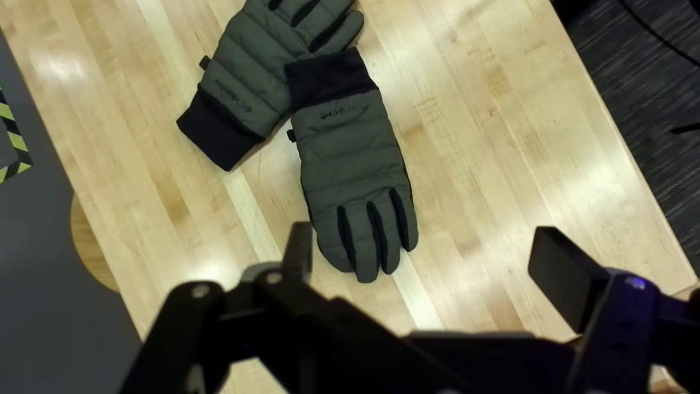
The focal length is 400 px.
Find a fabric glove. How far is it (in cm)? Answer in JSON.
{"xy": [356, 185], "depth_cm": 41.4}
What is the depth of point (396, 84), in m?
0.458
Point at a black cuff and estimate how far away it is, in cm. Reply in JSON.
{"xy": [326, 78], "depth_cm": 43.3}
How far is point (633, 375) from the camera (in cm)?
7.3
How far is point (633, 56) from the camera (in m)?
1.145
